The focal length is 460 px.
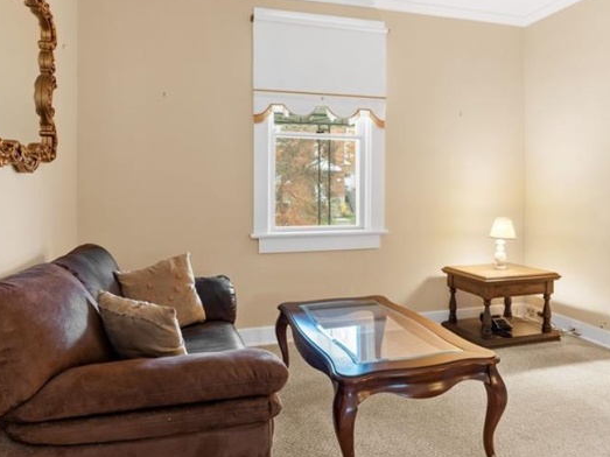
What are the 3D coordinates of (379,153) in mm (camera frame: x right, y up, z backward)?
(637, 644, -3808)

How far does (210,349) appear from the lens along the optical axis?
86.2 inches

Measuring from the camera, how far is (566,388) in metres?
2.79

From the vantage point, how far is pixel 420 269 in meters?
4.00

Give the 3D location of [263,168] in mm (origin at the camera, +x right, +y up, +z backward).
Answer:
(-324, 477, -3552)

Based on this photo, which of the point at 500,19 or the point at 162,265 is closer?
the point at 162,265

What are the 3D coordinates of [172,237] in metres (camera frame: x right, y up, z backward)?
(-0.98, -0.06, -3.44)

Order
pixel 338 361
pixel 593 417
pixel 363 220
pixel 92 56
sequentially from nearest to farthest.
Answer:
pixel 338 361 → pixel 593 417 → pixel 92 56 → pixel 363 220

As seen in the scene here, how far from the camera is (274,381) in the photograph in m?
1.43

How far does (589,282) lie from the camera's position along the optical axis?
12.0ft

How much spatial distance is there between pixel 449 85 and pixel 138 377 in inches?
142

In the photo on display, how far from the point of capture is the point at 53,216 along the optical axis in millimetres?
2692

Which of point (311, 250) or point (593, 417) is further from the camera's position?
point (311, 250)

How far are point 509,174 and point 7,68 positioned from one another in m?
3.89

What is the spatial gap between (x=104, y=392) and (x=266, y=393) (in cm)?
46

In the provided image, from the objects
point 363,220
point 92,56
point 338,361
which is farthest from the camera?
point 363,220

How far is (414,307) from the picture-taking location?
4.00 meters

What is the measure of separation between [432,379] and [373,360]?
0.82 ft

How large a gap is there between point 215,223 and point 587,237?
2.97 metres

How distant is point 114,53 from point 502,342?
360 centimetres

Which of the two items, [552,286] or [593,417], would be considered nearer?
[593,417]

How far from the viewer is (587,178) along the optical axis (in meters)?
3.58

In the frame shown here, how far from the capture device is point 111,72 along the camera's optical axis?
3248 mm
